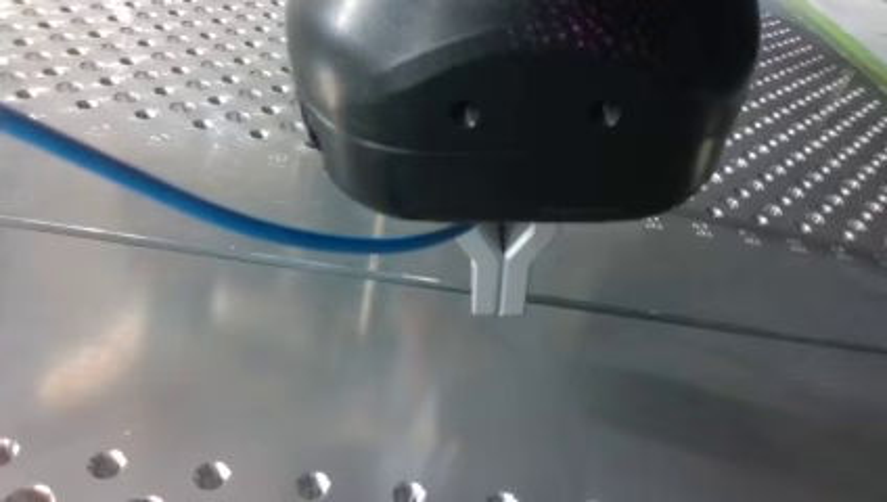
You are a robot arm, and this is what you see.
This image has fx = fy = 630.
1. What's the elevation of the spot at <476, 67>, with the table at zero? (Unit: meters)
0.094
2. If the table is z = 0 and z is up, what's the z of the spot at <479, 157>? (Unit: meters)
0.082
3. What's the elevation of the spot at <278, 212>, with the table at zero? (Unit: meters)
0.000
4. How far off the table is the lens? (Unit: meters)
0.121
